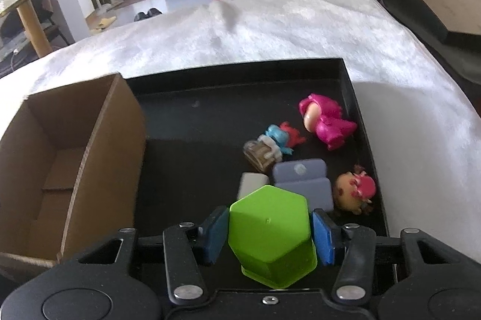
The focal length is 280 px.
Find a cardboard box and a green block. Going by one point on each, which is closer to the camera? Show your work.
Cardboard box: at (63, 170), depth ≈ 26.5 cm
Green block: at (269, 239), depth ≈ 12.0 cm
Depths: 12.0 < 26.5
Answer: green block
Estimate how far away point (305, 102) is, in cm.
27.7
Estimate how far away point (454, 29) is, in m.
0.42
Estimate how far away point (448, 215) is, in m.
0.20
